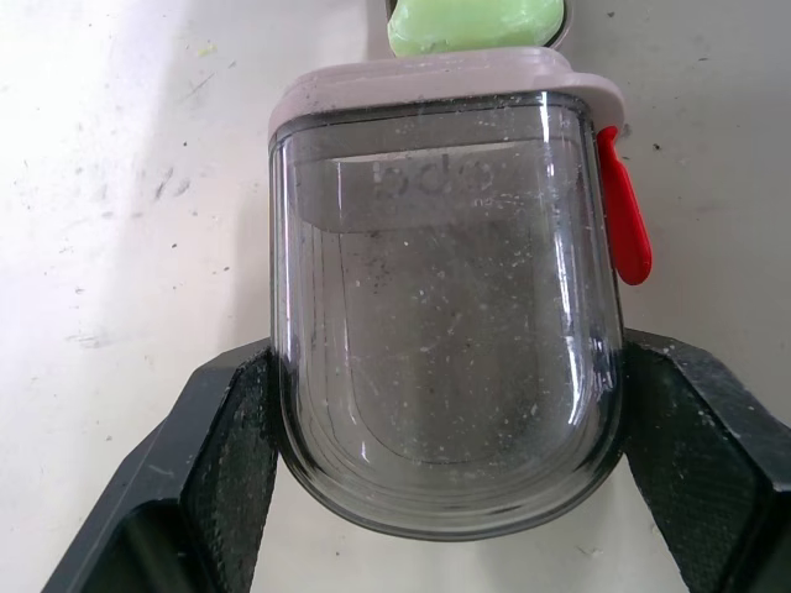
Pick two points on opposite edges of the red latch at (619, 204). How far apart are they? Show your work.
True span ≈ 3.2 cm
Endpoints: (601, 131), (640, 285)
Span in pixels = sqrt((640 - 601)^2 + (285 - 131)^2) = 159 px
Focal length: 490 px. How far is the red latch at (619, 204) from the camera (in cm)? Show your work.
Distance from the camera = focal length * true span / span in pixels = 490 * 3.2 / 159 = 9.9 cm
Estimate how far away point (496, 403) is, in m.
0.083
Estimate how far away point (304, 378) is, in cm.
8.7
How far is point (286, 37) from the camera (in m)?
0.183
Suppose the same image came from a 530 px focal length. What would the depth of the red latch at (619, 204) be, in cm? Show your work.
Distance from the camera = focal length * true span / span in pixels = 530 * 3.2 / 159 = 10.7 cm
